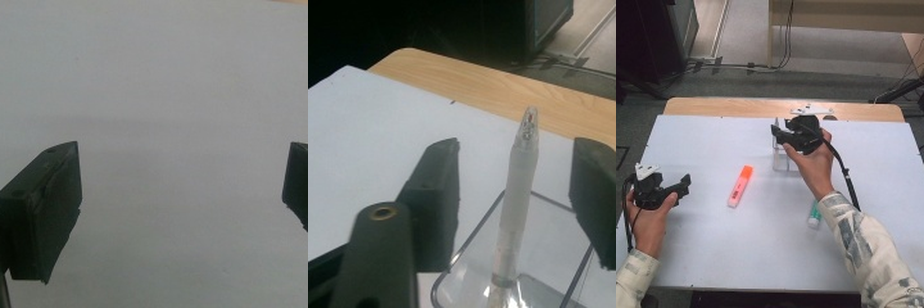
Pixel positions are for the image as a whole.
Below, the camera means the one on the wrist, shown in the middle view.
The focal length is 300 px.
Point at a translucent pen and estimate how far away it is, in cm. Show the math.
Location: (519, 206)
Opposite edges: (501, 217), (524, 220)
Span in the image = √((524 − 501)² + (220 − 217)²) = 23 px
Physical span ≈ 1.0 cm
Depth = focal length × physical span / span in the image = 300 × 1.0 / 23 = 13.0 cm
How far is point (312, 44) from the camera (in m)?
0.984
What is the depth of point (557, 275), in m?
0.208
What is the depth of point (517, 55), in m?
1.450
